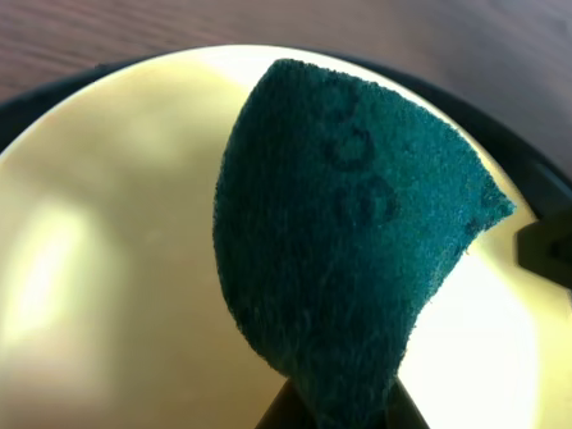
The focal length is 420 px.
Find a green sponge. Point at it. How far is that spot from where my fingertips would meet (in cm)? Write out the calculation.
Where the fingertips would meet: at (339, 378), depth ≈ 9.5 cm
Green sponge: at (358, 196), depth ≈ 6.6 cm
Ahead = object depth - fingertip depth = 6.6 - 9.5 = -2.9 cm
Right of the fingertips ≈ 0.3 cm
Down from the fingertips ≈ -3.9 cm
Straight-line distance = √(ahead² + right² + down²) = √((-2.9)² + 0.3² + (-3.9)²) = 4.9 cm
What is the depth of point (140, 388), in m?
0.106
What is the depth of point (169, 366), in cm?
11.1
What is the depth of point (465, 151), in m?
0.073
